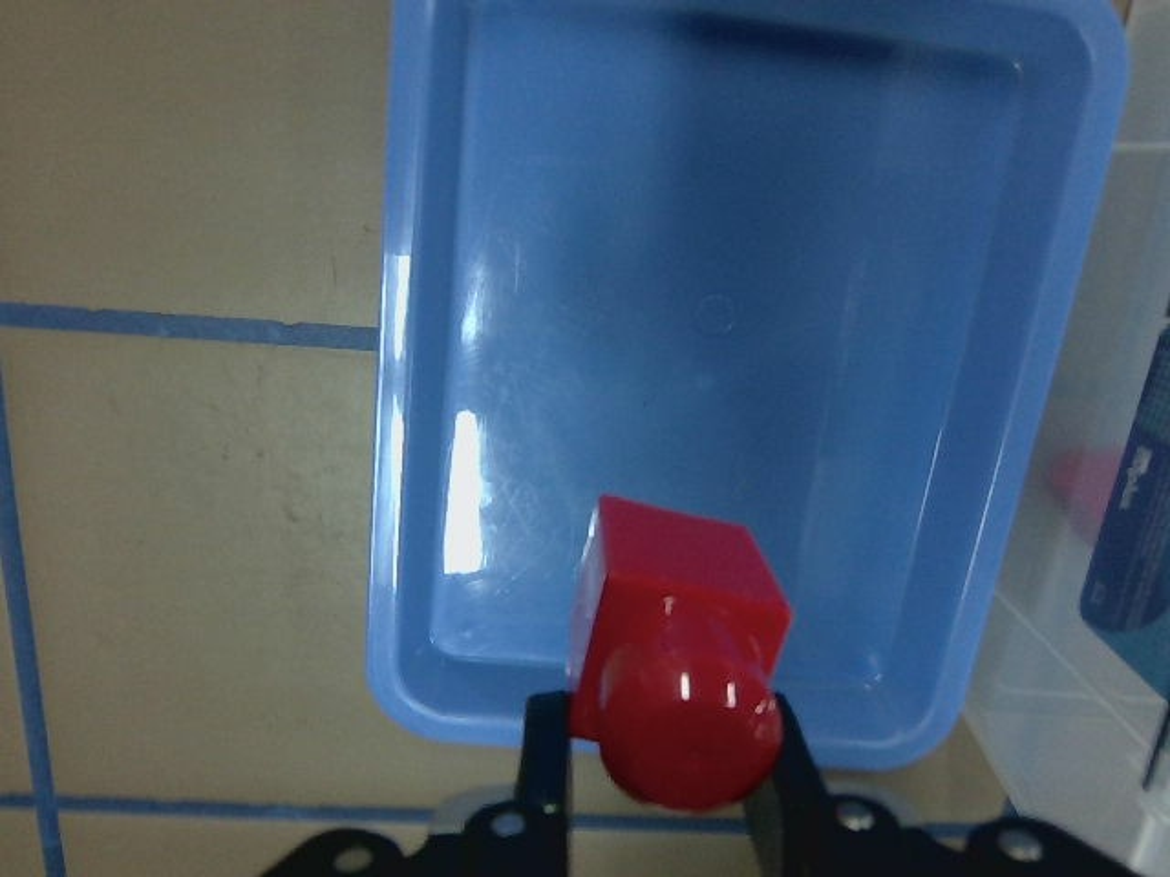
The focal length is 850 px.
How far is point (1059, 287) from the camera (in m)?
0.29
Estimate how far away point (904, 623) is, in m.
0.36
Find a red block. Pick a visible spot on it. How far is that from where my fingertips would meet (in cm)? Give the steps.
Where the fingertips would meet: pixel (655, 745), depth ≈ 16.0 cm
Red block: pixel (680, 616), depth ≈ 14.7 cm
Forward = object depth - fingertip depth = 14.7 - 16.0 = -1.3 cm
Right of the fingertips ≈ 0.3 cm
Down from the fingertips ≈ -2.7 cm
Distance = √(forward² + right² + down²) = √((-1.3)² + 0.3² + (-2.7)²) = 3.0 cm
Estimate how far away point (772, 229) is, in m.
0.31
